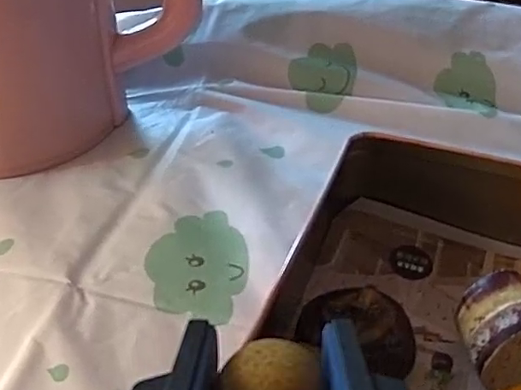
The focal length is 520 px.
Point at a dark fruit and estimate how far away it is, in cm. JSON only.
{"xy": [386, 335], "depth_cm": 16.1}
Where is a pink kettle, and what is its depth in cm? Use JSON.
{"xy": [20, 53], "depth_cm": 25.1}
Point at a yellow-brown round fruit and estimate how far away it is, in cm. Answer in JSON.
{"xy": [272, 389], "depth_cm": 10.1}
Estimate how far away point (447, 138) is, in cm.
29.8
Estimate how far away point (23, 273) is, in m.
0.211
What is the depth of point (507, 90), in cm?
32.0
